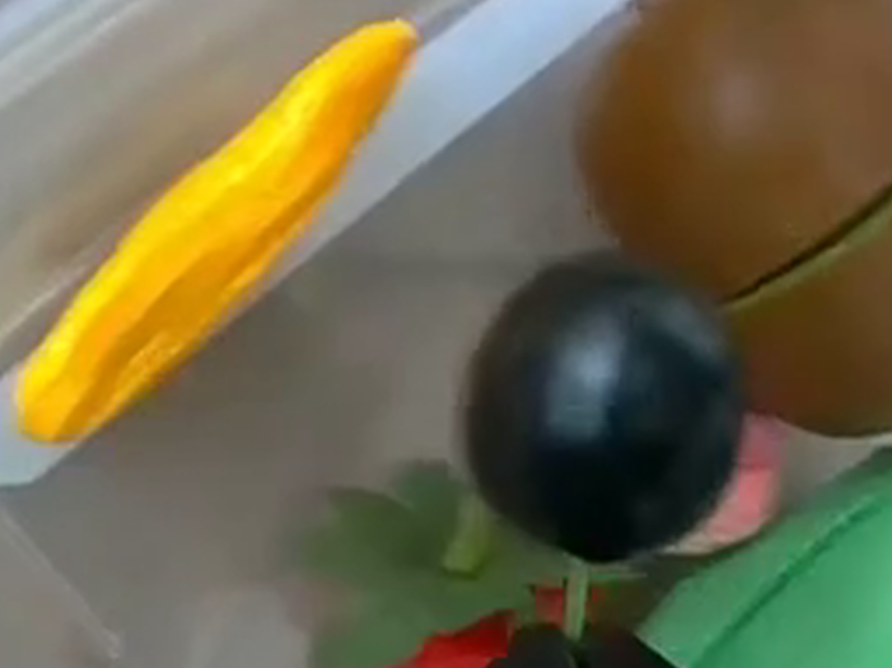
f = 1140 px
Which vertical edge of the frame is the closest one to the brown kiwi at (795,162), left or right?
Right.
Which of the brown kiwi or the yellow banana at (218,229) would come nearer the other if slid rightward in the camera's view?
The yellow banana.
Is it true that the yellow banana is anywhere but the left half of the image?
No.
